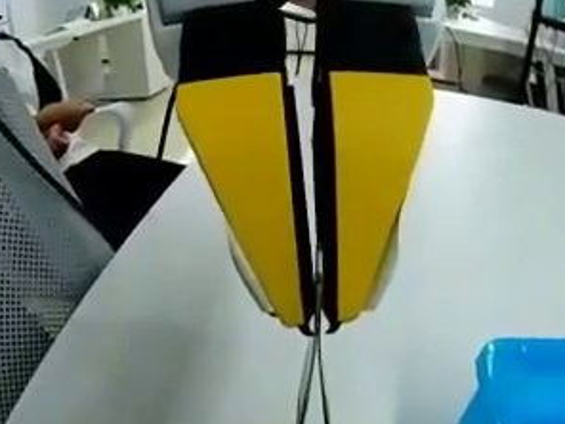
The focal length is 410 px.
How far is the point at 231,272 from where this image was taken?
0.812ft

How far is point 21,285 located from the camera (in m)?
0.21

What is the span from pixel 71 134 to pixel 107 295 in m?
0.71

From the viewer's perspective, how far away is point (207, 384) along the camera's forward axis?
17.9 centimetres

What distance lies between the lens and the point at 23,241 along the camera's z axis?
0.703 feet

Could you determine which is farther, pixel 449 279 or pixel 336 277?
pixel 449 279

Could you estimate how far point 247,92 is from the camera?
0.239ft

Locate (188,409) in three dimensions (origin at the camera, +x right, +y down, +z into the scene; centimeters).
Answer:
(-4.5, 8.9, 16.6)

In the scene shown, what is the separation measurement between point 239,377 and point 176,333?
46 millimetres

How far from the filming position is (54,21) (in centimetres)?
360.0

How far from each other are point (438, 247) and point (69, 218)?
25.2 cm

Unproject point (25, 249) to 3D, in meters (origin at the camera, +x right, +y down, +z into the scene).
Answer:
(-0.161, 0.019, 0.215)

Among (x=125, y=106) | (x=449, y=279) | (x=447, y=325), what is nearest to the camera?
(x=447, y=325)

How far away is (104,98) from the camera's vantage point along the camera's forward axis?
3286 mm

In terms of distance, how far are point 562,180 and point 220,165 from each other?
0.42 metres

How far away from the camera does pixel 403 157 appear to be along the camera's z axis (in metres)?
0.07

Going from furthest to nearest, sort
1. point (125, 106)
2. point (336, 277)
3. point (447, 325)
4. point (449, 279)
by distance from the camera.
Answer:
point (125, 106) → point (449, 279) → point (447, 325) → point (336, 277)

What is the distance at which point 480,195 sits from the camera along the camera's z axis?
1.066 ft

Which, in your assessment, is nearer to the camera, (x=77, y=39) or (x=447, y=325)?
(x=447, y=325)

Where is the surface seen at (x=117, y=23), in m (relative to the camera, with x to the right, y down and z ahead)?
(-1.254, -1.427, 2.629)

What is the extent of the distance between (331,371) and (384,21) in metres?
0.16

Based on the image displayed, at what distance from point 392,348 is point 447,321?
0.04 m

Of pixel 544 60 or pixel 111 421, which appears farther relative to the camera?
pixel 544 60
